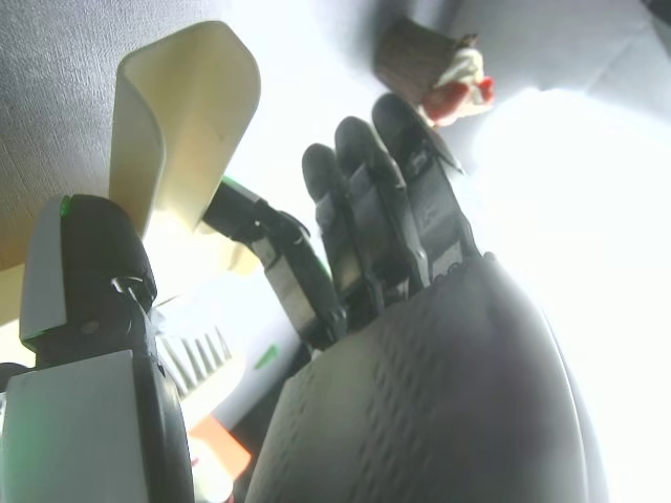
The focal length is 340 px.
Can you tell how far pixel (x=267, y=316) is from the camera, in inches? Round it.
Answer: 18
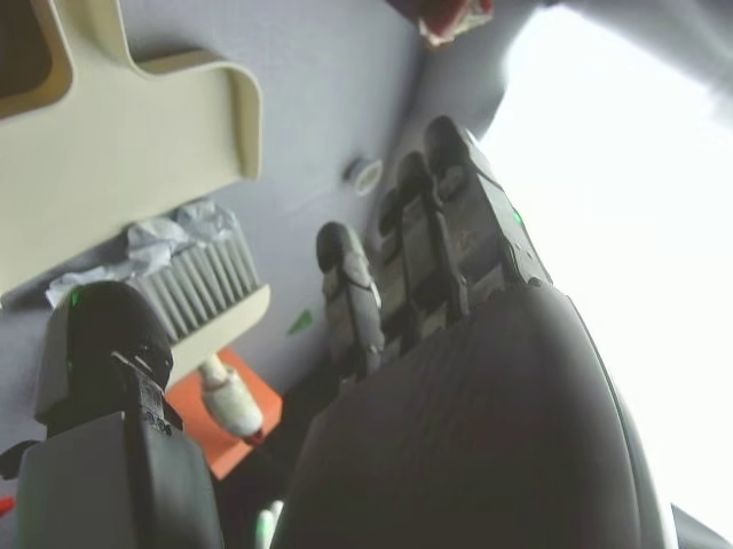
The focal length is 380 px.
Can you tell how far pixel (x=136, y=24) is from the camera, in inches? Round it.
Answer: 7
